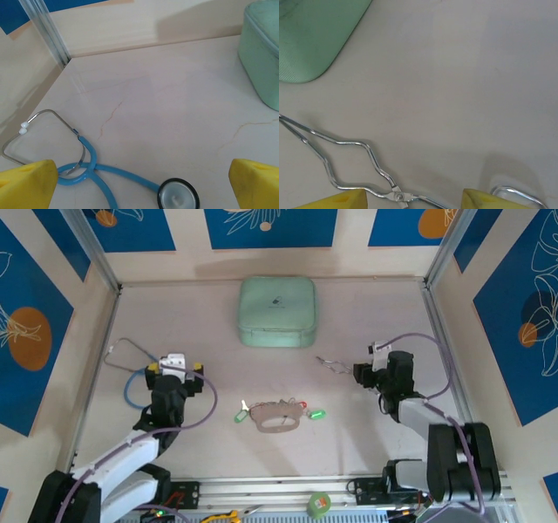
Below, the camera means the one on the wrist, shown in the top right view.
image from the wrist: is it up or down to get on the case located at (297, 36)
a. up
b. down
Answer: a.
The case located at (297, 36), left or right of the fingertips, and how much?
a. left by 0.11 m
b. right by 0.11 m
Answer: a.
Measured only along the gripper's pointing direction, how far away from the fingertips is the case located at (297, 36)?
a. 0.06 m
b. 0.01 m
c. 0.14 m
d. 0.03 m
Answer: c.
